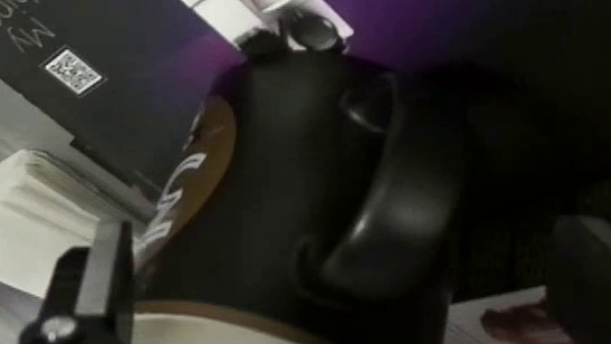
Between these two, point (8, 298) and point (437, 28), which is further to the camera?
point (8, 298)

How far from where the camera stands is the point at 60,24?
0.239 m

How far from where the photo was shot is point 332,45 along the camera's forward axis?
0.219 metres

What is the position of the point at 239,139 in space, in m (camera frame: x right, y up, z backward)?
(-0.018, 0.009, -0.206)

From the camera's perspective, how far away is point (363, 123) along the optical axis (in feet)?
0.668

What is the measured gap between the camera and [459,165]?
172mm

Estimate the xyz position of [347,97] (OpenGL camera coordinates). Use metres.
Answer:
(0.011, 0.020, -0.209)

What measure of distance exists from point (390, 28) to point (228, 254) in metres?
0.075

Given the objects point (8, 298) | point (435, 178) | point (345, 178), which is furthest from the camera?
point (8, 298)

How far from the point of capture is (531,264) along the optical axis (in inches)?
9.41

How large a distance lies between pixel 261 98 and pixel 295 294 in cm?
6.3

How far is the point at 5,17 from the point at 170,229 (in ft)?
0.348

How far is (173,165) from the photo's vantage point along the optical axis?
0.290 m

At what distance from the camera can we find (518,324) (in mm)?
252

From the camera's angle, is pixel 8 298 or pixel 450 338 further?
pixel 8 298

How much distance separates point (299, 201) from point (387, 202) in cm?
3.1

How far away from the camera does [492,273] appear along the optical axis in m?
0.246

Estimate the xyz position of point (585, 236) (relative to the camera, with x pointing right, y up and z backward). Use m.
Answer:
(0.052, -0.012, -0.156)

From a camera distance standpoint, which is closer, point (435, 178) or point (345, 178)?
point (435, 178)

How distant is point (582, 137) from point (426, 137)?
74 millimetres

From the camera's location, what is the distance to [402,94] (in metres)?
0.179

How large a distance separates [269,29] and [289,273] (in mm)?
77

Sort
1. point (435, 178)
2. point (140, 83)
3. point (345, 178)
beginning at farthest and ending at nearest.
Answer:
point (140, 83) > point (345, 178) > point (435, 178)
